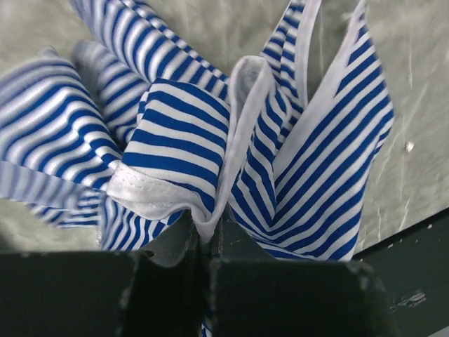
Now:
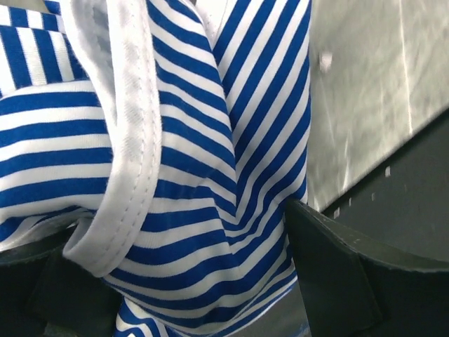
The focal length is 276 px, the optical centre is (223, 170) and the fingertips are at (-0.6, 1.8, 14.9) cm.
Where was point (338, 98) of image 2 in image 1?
[410, 171]
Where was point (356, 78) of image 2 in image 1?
[424, 161]
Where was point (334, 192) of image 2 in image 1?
[392, 230]
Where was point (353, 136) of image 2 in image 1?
[414, 197]
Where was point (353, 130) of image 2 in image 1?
[415, 193]
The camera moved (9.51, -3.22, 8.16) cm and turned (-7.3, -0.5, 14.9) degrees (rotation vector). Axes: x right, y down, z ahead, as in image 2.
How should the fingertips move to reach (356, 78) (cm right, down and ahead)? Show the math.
Match in image 1: (424, 161)
Lens distortion: small
Without the rotation = (424, 161) rotated by (7.3, 0.5, -14.9) degrees = (419, 72)
Disparity in x = 419 - 356 = 63 px
Pixels from centre = 419 - 223 = 196 px
Depth = (focal length * move right - pixels from centre * move ahead) / disparity = (276 * 9.51 - 196 * 8.16) / 63 = (2624.76 - 1599.36) / 63 = 1025.4 / 63 = 16.3 cm
Right of the camera = (x - centre x) * depth / focal length = (356 - 223) * 16.3 / 276 = 7.9 cm
Down from the camera = (y - centre y) * depth / focal length = (78 - 170) * 16.3 / 276 = -5.4 cm
From the fingertips = (right, down, depth) - fingertips = (7.9, -5.4, 16.3) - (-0.6, 1.8, 14.9) = (8.5, -7.2, 1.4) cm
If I closed now, would that point be between the fingertips? no
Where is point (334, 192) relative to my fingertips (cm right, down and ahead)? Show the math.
Match in image 1: (392, 230)
Lens distortion: small
Without the rotation = (392, 230) rotated by (7.3, 0.5, -14.9) degrees = (399, 149)
Disparity in x = 399 - 334 = 65 px
Pixels from centre = 399 - 223 = 176 px
Depth = (focal length * move right - pixels from centre * move ahead) / disparity = (276 * 9.51 - 176 * 8.16) / 65 = (2624.76 - 1436.16) / 65 = 1188.6 / 65 = 18.3 cm
Right of the camera = (x - centre x) * depth / focal length = (334 - 223) * 18.3 / 276 = 7.4 cm
Down from the camera = (y - centre y) * depth / focal length = (192 - 170) * 18.3 / 276 = 1.5 cm
From the fingertips = (right, down, depth) - fingertips = (7.4, 1.5, 18.3) - (-0.6, 1.8, 14.9) = (8.0, -0.3, 3.4) cm
If I closed now, would that point be between the fingertips? no
